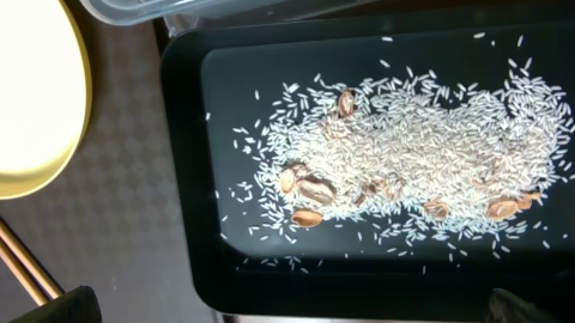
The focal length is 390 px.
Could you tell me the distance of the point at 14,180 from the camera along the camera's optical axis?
12.02 inches

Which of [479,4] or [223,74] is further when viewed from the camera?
[223,74]

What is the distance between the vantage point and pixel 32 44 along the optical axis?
0.902ft

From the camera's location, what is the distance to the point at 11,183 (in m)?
0.305

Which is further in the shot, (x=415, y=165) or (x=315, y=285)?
(x=315, y=285)

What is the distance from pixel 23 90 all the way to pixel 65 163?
0.201ft

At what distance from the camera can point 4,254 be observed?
12.84 inches

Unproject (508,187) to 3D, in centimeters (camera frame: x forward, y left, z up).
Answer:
(24.9, -14.3, -1.7)

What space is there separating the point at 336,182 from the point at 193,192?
0.099 metres

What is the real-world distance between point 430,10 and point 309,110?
9.2 centimetres

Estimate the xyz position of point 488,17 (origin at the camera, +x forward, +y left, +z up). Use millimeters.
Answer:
(225, -115, 82)

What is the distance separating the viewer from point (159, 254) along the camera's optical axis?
30.5cm

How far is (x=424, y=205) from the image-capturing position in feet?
0.854

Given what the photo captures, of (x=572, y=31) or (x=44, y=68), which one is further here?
(x=44, y=68)

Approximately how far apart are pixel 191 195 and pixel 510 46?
221 millimetres

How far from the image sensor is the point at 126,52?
10.52 inches

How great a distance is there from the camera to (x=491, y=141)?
244 mm

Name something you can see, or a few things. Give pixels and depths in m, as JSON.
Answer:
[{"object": "chopsticks", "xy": [14, 254], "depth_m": 0.325}, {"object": "black tray", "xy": [387, 304], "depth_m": 0.268}, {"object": "rice", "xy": [433, 146], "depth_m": 0.249}]
